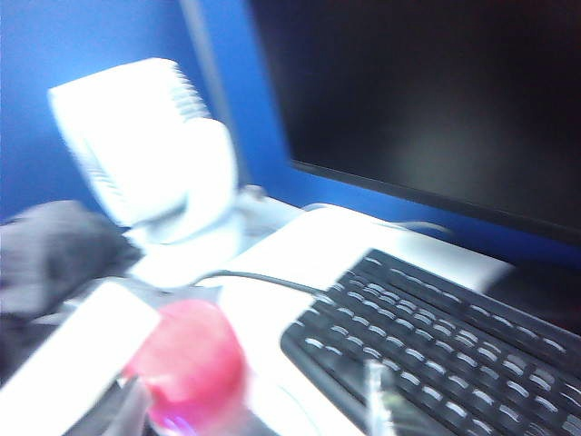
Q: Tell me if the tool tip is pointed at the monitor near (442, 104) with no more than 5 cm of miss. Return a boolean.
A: false
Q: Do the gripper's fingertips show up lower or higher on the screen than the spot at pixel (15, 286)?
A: lower
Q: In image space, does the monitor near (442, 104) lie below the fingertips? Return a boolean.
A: false
